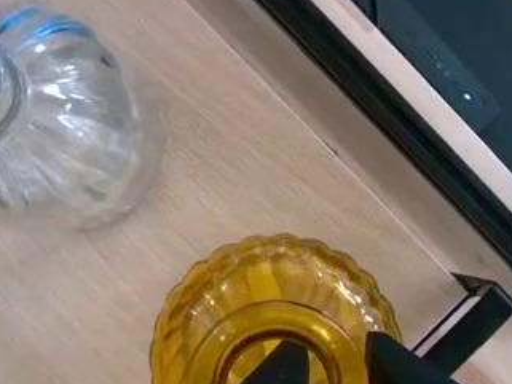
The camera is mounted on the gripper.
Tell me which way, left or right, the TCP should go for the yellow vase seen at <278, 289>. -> left
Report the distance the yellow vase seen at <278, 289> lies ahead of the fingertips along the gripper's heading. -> 0.011 meters
